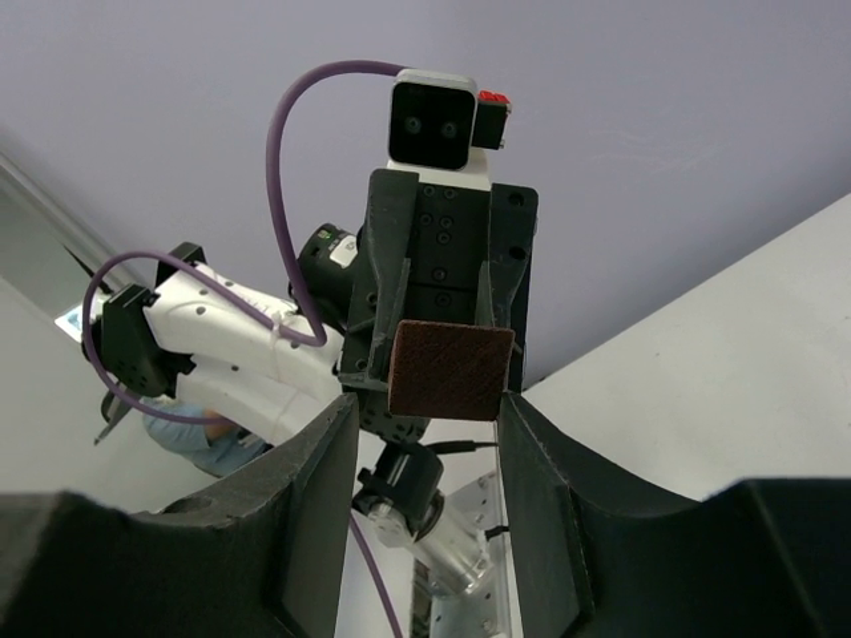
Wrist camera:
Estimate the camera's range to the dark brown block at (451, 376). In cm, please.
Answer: 13.8
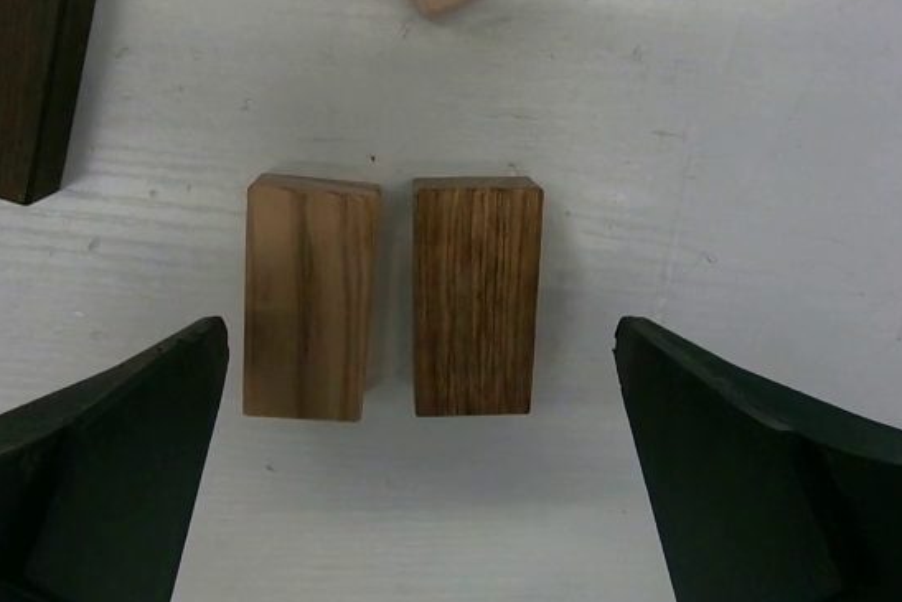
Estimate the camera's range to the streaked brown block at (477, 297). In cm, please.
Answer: 15.3
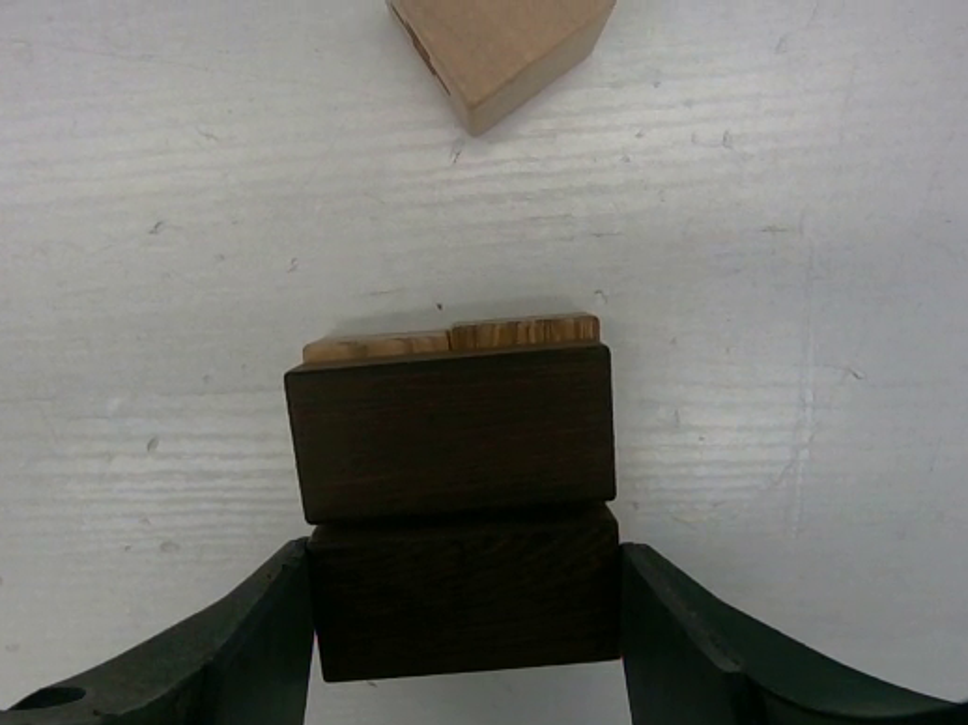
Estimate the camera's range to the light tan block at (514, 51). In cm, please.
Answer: 11.8
